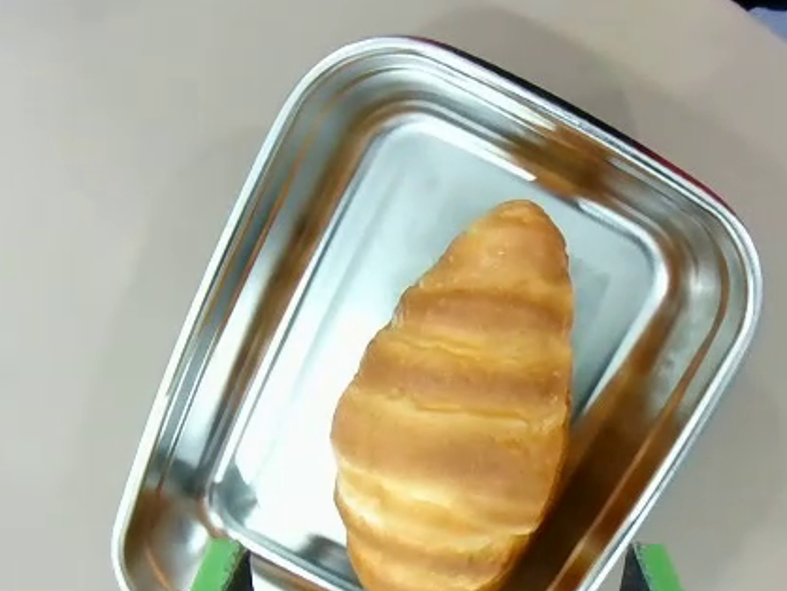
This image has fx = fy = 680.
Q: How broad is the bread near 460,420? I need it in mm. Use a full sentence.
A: Edge to edge, the bread near 460,420 spans 66 mm.
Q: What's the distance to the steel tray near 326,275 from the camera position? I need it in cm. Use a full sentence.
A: From the viewpoint of this photo, the steel tray near 326,275 is 21 cm away.
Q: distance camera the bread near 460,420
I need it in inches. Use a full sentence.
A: Along the camera's viewing axis, the bread near 460,420 is 7 in out.
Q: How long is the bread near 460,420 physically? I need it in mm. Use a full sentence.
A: The overall length of the bread near 460,420 works out to 121 mm.
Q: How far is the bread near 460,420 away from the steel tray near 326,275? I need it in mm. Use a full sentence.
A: The 3D distance between the bread near 460,420 and the steel tray near 326,275 comes to 67 mm.
